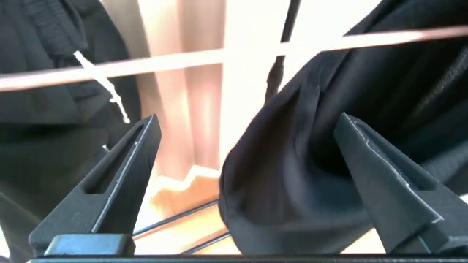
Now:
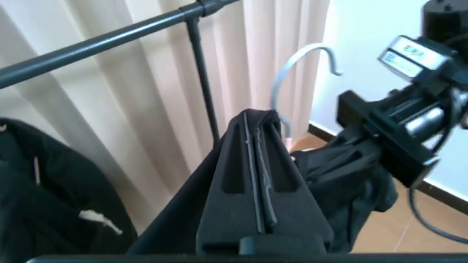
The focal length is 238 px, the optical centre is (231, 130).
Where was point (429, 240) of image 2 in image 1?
out of view
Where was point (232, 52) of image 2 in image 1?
out of view
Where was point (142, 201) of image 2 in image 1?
[160, 113]
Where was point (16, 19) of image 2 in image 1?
out of view
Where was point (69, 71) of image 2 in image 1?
out of view
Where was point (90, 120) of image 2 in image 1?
out of view
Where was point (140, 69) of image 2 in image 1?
out of view
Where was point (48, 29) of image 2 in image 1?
out of view
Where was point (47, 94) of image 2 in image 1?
out of view
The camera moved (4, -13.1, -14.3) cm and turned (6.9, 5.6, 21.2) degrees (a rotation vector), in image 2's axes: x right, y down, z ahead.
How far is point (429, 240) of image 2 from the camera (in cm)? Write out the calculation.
Same point in image 1: out of view, so can't triangulate
Estimated depth: about 116.1 cm
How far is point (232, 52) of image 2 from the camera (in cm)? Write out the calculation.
Same point in image 1: out of view, so can't triangulate
Estimated depth: about 87.5 cm
